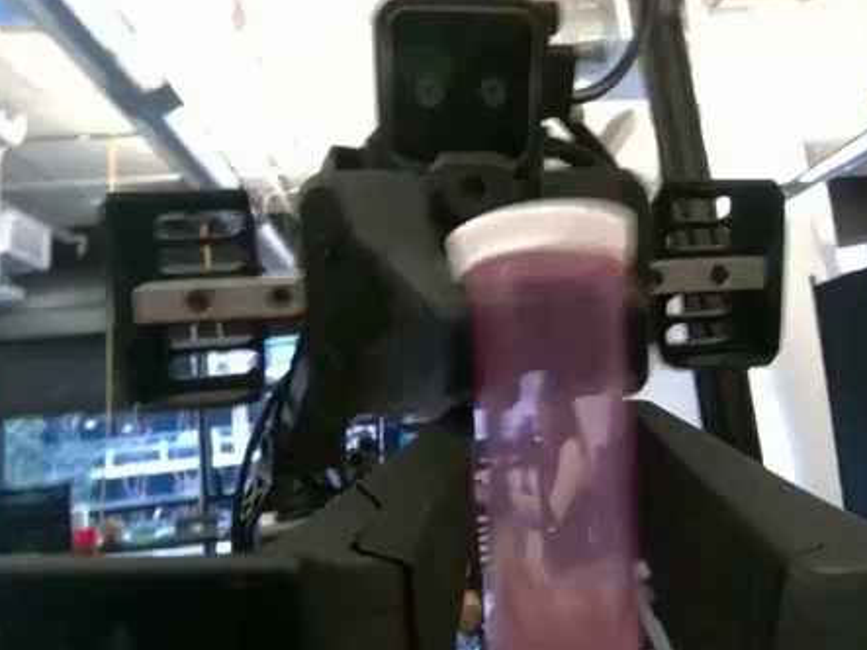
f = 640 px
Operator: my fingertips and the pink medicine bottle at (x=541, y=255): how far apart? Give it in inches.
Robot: 1.4 inches
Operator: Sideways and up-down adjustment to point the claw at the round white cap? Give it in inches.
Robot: Right: 0.0 inches and up: 1.5 inches
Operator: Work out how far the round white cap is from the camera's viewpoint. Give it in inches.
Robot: 3.5 inches
